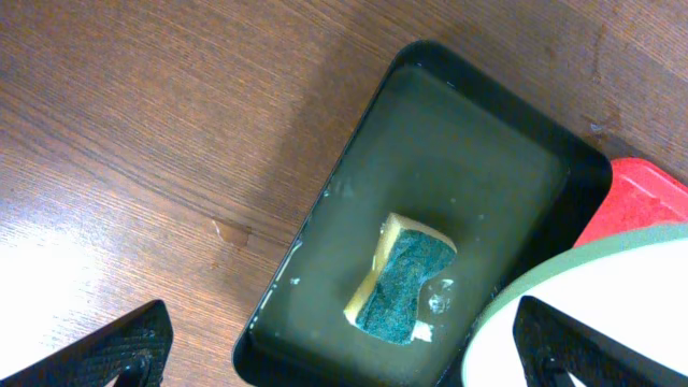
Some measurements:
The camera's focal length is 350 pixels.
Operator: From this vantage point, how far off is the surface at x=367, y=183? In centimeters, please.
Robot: 27.3
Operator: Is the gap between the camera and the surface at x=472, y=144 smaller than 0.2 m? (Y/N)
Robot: N
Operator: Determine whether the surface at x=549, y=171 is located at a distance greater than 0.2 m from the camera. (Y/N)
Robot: Y
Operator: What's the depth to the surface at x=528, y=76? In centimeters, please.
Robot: 27.4
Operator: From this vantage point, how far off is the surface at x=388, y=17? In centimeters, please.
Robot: 25.4
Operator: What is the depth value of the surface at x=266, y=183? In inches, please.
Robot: 10.5
